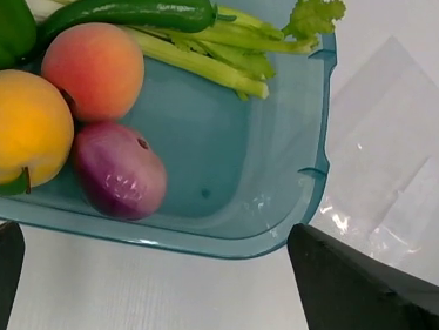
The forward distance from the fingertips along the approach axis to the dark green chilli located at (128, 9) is 0.246 m.
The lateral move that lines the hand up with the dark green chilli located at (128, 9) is 0.028 m left.
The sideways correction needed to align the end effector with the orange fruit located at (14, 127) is 0.094 m left.
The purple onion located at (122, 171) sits 0.166 m from the gripper's fingertips.
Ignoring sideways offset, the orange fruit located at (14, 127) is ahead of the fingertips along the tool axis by 0.129 m.
